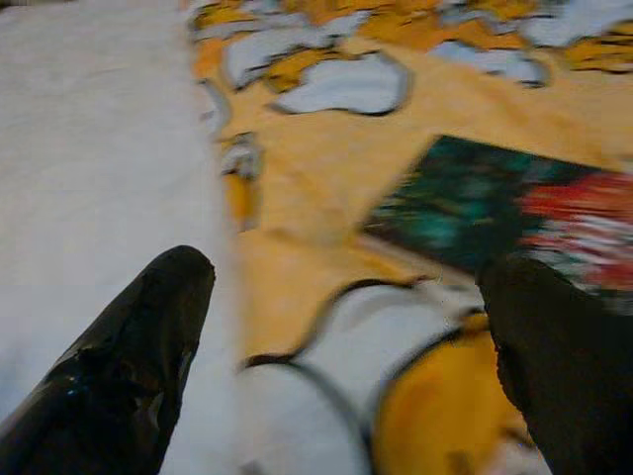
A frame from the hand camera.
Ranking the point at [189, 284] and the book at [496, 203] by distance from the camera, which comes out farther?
The book at [496, 203] sits farther back.
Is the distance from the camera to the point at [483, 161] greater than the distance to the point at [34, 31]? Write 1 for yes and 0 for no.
0
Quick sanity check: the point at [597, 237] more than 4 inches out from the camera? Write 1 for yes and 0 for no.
1
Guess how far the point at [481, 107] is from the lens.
Looks like 13.1 inches.
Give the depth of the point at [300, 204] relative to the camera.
That's 10.7 inches.
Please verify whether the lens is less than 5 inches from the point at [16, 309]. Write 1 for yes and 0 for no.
0
